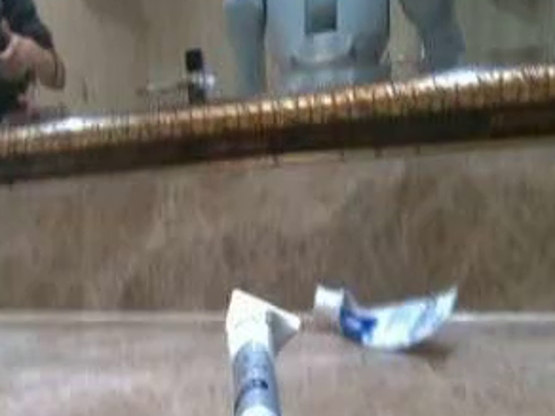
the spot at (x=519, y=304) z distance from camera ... 24.4 in
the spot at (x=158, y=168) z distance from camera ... 28.0 in
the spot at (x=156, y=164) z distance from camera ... 28.0 in
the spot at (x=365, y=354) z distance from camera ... 21.6 in
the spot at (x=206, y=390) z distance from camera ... 19.4 in
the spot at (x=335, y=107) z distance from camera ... 25.3 in
